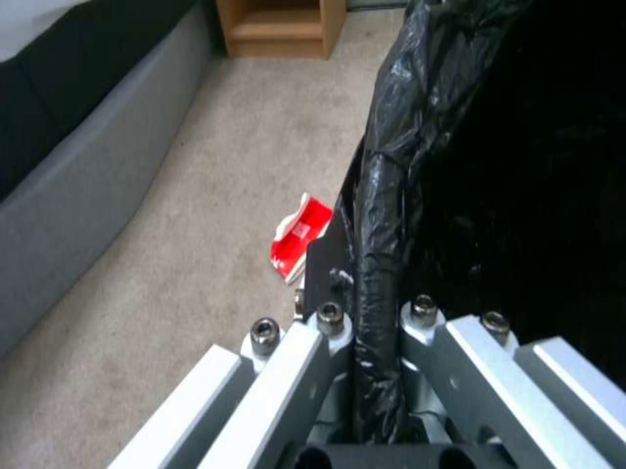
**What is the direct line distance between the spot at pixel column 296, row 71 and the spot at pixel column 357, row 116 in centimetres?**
31.7 centimetres.

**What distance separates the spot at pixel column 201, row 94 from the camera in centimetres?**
107.4 centimetres.

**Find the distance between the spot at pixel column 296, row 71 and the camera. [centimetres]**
109.0 centimetres.

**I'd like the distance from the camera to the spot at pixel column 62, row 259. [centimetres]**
62.7 centimetres.

